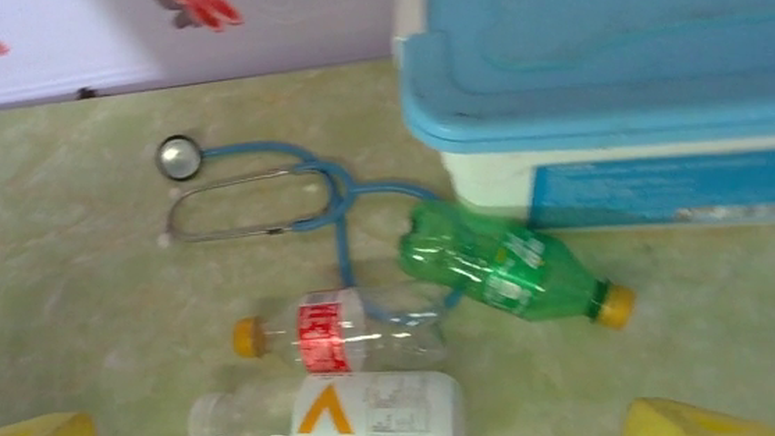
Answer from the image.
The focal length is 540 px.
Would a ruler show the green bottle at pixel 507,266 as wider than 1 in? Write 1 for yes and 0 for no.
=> 1
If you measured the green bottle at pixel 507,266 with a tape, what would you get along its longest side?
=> 6.1 in
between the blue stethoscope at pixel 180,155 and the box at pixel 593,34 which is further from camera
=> The blue stethoscope
